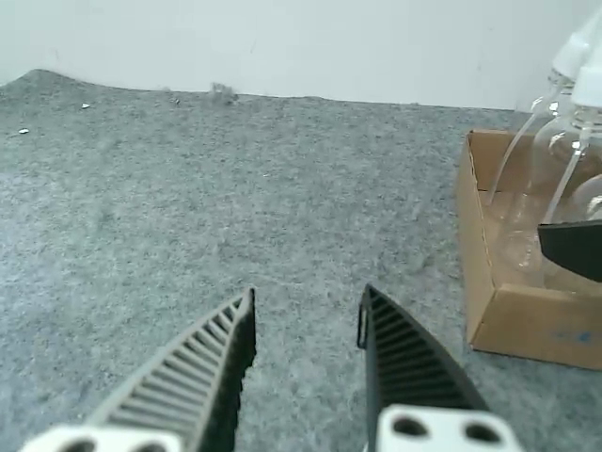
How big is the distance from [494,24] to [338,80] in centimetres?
18.8

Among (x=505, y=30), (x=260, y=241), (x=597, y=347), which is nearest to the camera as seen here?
(x=597, y=347)

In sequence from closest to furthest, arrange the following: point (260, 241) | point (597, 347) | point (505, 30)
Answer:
point (597, 347) < point (260, 241) < point (505, 30)

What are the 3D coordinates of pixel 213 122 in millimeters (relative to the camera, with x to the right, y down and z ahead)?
(-99, -122, 488)

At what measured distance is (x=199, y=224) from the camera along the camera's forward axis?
35.1 centimetres

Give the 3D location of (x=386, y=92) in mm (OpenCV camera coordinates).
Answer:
(113, -178, 554)

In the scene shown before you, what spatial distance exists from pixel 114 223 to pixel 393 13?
382 mm

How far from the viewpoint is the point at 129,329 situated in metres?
0.277

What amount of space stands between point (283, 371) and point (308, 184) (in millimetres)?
191

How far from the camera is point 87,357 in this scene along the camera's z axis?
265 mm

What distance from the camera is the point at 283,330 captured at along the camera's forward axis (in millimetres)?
275

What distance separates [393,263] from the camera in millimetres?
321

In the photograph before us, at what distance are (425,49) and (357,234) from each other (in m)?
0.294

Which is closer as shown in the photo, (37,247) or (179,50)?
(37,247)

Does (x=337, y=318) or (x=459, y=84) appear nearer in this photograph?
(x=337, y=318)

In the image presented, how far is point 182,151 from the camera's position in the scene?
44.0cm

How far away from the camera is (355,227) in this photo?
35.0 centimetres

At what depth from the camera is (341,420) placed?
23.3 centimetres

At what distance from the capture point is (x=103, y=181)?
0.399m

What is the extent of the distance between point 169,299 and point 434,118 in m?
0.362

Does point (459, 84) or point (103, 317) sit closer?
point (103, 317)

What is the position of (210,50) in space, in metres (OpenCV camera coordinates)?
(-0.117, -0.235, 0.560)

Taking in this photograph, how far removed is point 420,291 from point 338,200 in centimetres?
11.5
